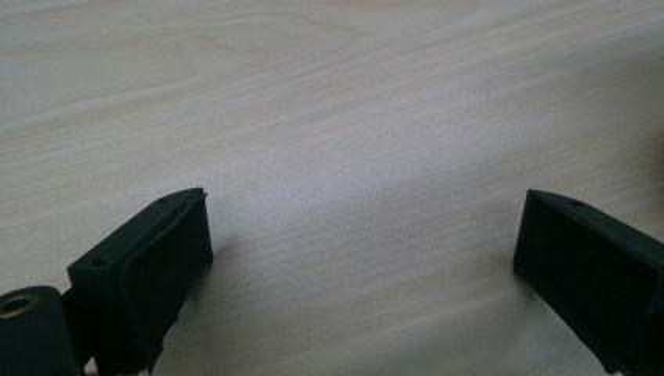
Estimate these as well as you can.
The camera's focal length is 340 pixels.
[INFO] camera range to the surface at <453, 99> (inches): 4.9
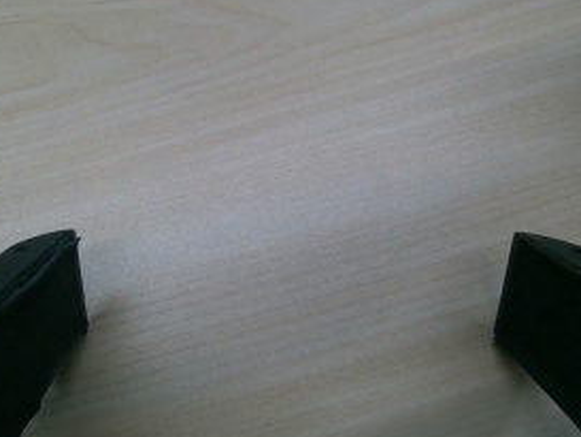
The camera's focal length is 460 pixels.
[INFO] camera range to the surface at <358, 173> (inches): 4.7
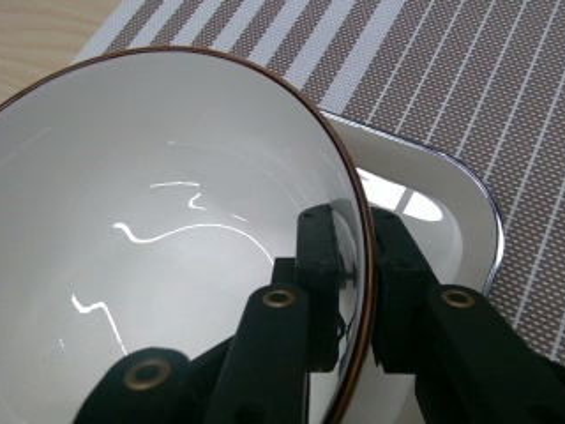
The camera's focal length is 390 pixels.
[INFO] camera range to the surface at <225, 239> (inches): 5.2
